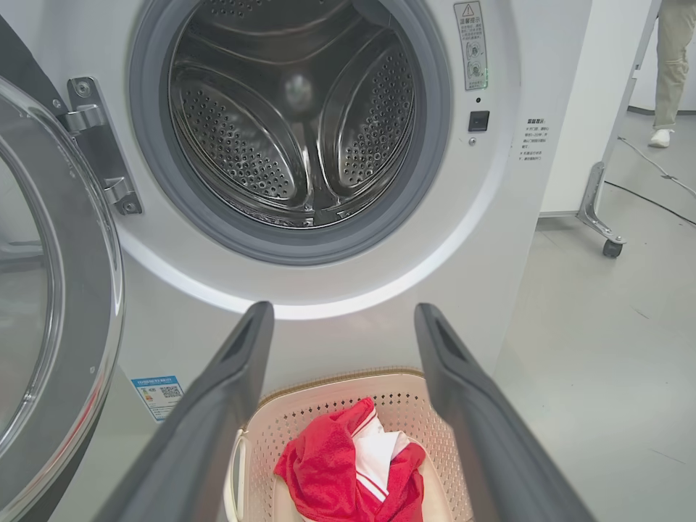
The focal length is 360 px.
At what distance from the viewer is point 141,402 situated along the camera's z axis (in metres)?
0.544

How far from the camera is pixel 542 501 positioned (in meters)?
0.051

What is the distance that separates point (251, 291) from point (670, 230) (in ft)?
3.996

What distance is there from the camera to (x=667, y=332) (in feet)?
2.324

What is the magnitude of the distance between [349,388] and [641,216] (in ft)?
3.755

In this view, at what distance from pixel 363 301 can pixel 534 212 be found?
23.5cm

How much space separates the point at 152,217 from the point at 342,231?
0.212 m

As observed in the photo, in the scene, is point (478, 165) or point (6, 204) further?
point (478, 165)

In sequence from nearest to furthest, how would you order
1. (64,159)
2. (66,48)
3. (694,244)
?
(64,159)
(66,48)
(694,244)

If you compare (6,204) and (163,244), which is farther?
(163,244)

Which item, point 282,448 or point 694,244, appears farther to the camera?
point 694,244

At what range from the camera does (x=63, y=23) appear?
0.272 meters

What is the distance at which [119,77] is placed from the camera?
1.000 ft

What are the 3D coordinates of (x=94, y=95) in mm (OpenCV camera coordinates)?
(-225, -147, 304)

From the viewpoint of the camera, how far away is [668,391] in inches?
23.69

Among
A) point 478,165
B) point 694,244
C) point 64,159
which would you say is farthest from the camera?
point 694,244

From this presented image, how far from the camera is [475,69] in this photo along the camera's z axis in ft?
1.100

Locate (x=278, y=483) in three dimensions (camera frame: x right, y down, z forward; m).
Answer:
(-0.092, 0.293, 0.470)

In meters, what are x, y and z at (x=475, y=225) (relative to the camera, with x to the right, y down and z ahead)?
(0.149, -0.042, 0.415)

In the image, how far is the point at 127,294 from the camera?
411mm

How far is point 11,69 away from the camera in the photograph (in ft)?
0.750

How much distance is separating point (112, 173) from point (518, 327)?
73.7cm

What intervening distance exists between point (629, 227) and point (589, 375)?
0.648 m
